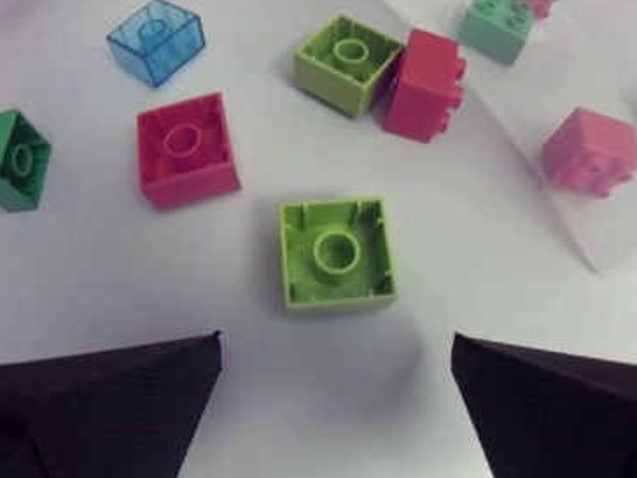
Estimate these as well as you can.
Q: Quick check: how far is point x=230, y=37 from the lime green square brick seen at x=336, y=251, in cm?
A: Around 12.1 cm.
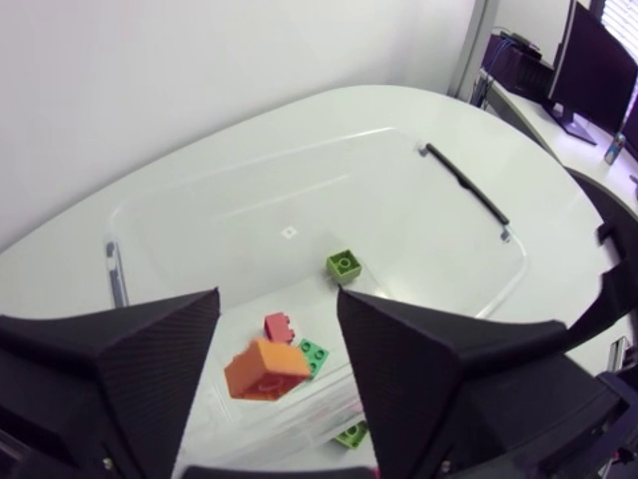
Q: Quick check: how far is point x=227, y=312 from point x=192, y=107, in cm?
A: Around 36.3 cm.
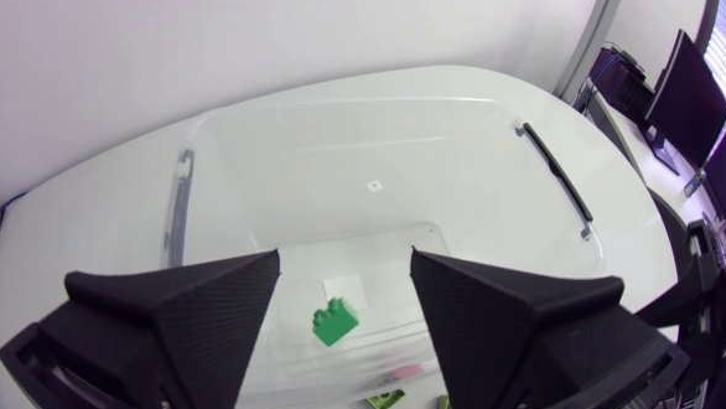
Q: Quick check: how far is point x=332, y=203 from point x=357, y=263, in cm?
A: Around 8.1 cm.
